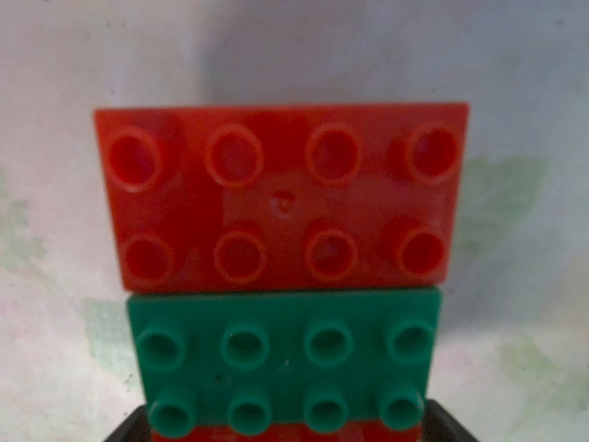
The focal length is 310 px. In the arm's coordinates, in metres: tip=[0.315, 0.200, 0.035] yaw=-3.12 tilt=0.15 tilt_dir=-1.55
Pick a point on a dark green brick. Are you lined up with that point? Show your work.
Dark green brick: at (282, 358)
Where the gripper would land: (280, 415)
Error right in the picture ≈ 0.001 m
Error up in the picture ≈ 0.035 m
Picture right, in the arm's axes = (cos(yaw), sin(yaw)) = (cos(-3.12), sin(-3.12)) = (-1.000, -0.022)
Picture up, in the arm's axes = (-sin(yaw), cos(yaw)) = (0.022, -1.000)
Move = error right * picture right + error up * picture up = 0.001 * (-1.000, -0.022) + 0.035 * (0.022, -1.000) = (0.000, -0.035) m
New position = tip + move = (0.315, 0.200) + (0.000, -0.035) = (0.315, 0.165) m
Distance to move = sqrt(0.000^2 + (-0.035)^2) = 0.035 m
Lined up (within 0.02 m)? 0.035 >= 0.02, so no
